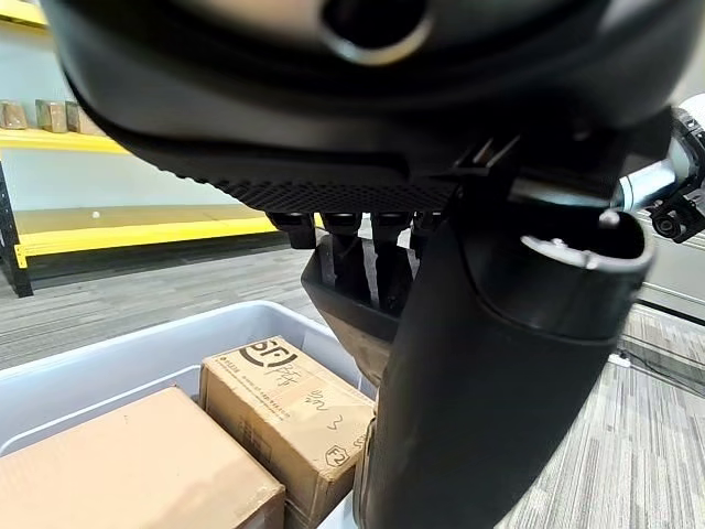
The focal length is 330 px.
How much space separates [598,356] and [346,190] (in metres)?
0.060

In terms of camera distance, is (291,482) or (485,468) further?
(291,482)

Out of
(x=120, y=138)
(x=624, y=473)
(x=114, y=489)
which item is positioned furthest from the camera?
(x=624, y=473)

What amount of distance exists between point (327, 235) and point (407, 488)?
0.359 feet

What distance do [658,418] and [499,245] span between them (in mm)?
1693

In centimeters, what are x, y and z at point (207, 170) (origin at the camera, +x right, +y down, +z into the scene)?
(-3.1, -2.2, 6.7)

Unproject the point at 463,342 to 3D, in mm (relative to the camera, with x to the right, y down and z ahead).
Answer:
(20, 13, 68)

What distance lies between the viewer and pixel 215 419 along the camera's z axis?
1.730 feet

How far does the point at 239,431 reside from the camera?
489 mm

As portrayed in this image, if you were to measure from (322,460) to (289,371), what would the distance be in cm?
16.6

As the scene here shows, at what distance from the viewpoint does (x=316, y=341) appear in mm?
600

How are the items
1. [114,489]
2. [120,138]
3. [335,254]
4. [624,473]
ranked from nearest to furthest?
1. [120,138]
2. [335,254]
3. [114,489]
4. [624,473]

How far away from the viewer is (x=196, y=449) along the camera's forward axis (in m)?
0.420

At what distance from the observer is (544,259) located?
5.8cm

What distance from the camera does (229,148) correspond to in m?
0.061

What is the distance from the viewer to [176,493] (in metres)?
0.359

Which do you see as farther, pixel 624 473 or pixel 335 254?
pixel 624 473

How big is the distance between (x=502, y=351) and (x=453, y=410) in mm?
19

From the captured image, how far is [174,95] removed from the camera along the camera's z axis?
0.163 feet

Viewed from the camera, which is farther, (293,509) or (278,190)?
(293,509)

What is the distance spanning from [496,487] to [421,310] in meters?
0.047

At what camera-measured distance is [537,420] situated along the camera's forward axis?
0.070 metres

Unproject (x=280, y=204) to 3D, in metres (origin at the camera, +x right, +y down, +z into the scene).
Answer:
(-0.022, -0.020, 0.088)
